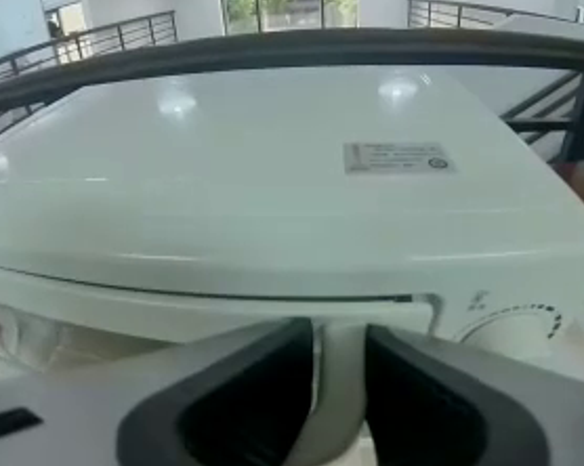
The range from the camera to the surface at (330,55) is 61.0 centimeters.
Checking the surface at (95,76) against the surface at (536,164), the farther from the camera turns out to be the surface at (95,76).
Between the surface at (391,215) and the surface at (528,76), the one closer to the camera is the surface at (391,215).
